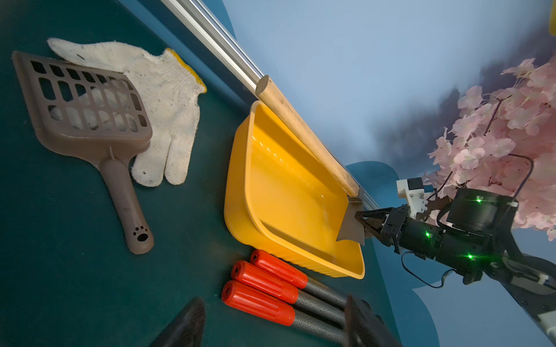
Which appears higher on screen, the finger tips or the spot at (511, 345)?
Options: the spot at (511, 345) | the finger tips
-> the finger tips
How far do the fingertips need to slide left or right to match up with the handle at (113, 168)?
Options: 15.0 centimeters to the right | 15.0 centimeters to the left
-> 15.0 centimeters to the left
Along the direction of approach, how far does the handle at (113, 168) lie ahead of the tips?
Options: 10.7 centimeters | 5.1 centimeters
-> 10.7 centimeters
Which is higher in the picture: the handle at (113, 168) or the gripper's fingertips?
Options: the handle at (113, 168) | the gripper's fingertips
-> the handle at (113, 168)
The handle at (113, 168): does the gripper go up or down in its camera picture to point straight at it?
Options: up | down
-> up
